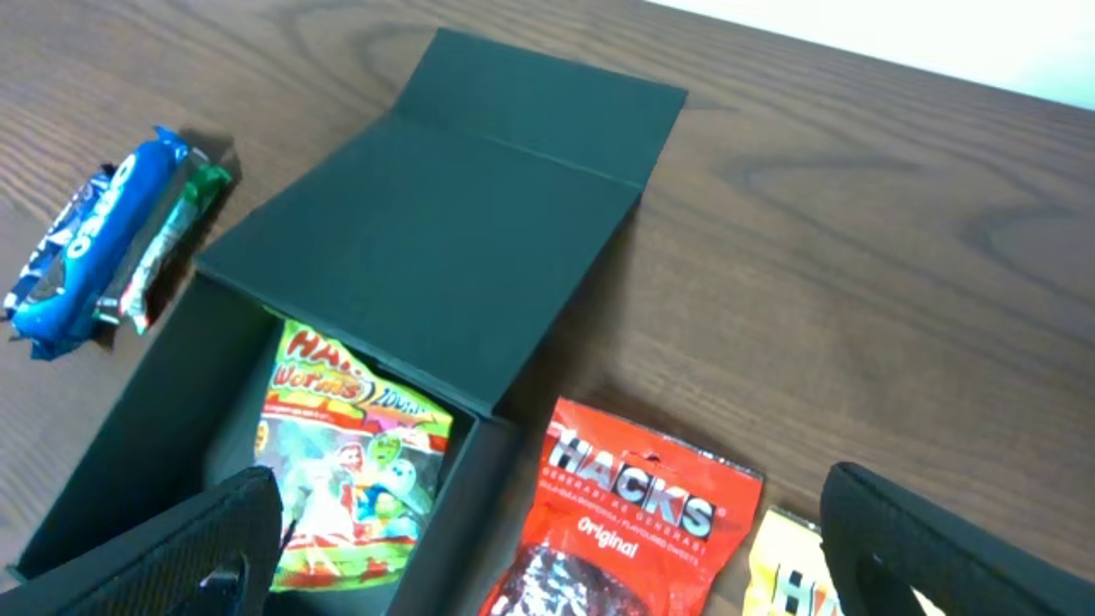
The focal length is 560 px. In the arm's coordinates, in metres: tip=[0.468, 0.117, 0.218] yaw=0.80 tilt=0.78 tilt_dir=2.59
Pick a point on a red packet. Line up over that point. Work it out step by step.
Red packet: at (644, 505)
Going straight down, the gripper lands at: (627, 498)
Offset right in the image ≈ 0.008 m
Offset up in the image ≈ -0.002 m
Image right, in the arm's axes = (cos(yaw), sin(yaw)) = (cos(0.80), sin(0.80)) = (0.697, 0.717)
Image up, in the arm's axes = (-sin(yaw), cos(yaw)) = (-0.717, 0.697)
Move = offset right × image right + offset up × image up = 0.008 × (0.697, 0.717) + (-0.002) × (-0.717, 0.697) = (0.007, 0.004) m
Goal = tip + move = (0.468, 0.117) + (0.007, 0.004) = (0.475, 0.121) m
Length of the move = √(0.007² + 0.004²) = 0.008 m
Lined up already (within 0.02 m)? 0.008 < 0.02, so yes
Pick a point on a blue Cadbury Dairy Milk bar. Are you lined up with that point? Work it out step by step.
Blue Cadbury Dairy Milk bar: at (52, 319)
Going straight down, the gripper lands at: (627, 498)
Offset right in the image ≈ -0.389 m
Offset up in the image ≈ 0.114 m
Image right, in the arm's axes = (cos(yaw), sin(yaw)) = (cos(0.80), sin(0.80)) = (0.697, 0.717)
Image up, in the arm's axes = (-sin(yaw), cos(yaw)) = (-0.717, 0.697)
Move = offset right × image right + offset up × image up = -0.389 × (0.697, 0.717) + 0.114 × (-0.717, 0.697) = (-0.353, -0.199) m
Goal = tip + move = (0.468, 0.117) + (-0.353, -0.199) = (0.115, -0.082) m
Length of the move = √((-0.353)² + (-0.199)²) = 0.405 m
Lined up (within 0.02 m)? 0.405 ≥ 0.02, so no
